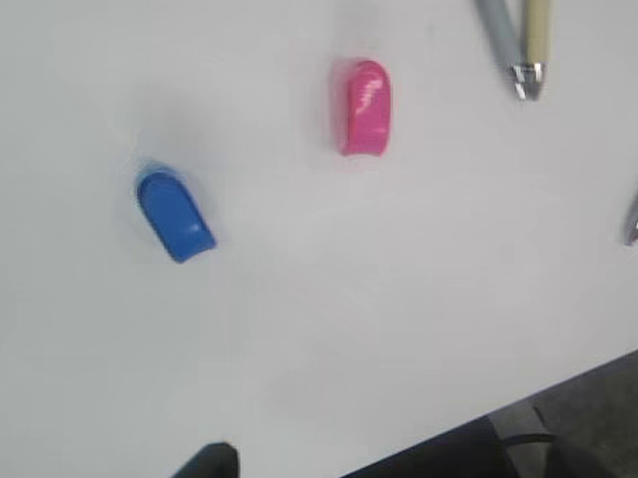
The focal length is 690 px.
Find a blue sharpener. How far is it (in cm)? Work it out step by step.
Location: (167, 204)
Edges: (149, 172), (195, 254)
Size in pixels = sqrt((195 - 149)^2 + (254 - 172)^2) = 94 px
Physical size ≈ 3.5 cm
Distance = focal length * physical size / size in pixels = 690 * 3.5 / 94 = 25.7 cm
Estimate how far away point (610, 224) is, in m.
0.36
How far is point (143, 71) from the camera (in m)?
0.28
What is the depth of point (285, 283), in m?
0.32
